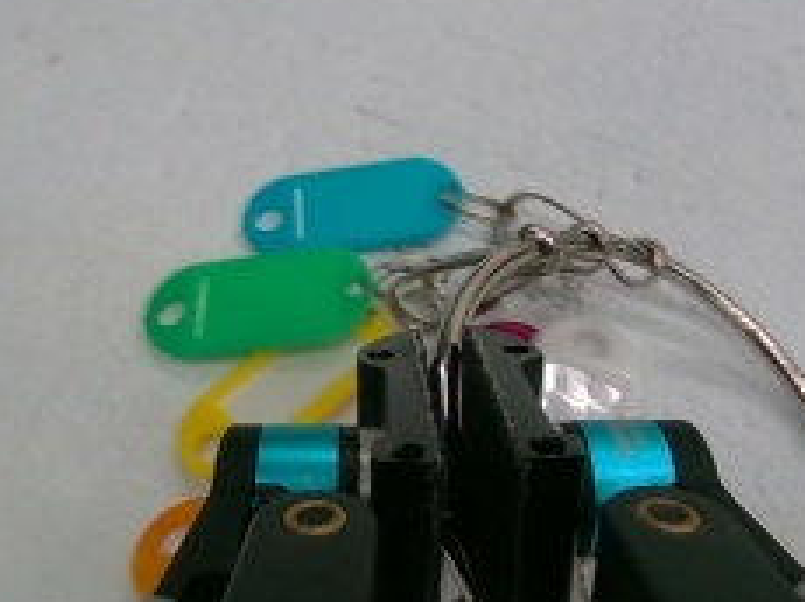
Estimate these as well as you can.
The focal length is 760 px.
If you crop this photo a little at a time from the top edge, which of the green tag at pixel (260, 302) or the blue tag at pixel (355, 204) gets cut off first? the blue tag
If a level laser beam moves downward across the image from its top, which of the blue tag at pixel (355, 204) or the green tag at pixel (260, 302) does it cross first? the blue tag
